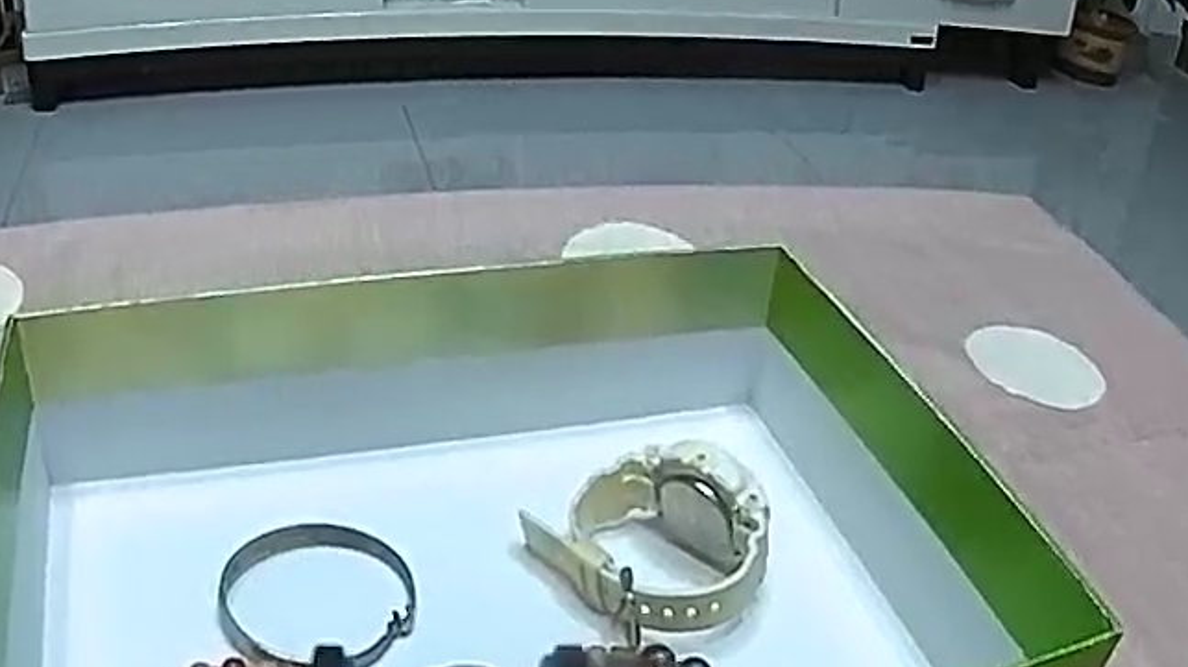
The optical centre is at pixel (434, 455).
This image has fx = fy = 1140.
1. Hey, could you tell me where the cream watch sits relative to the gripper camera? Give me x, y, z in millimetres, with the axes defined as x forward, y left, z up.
[357, -77, -32]
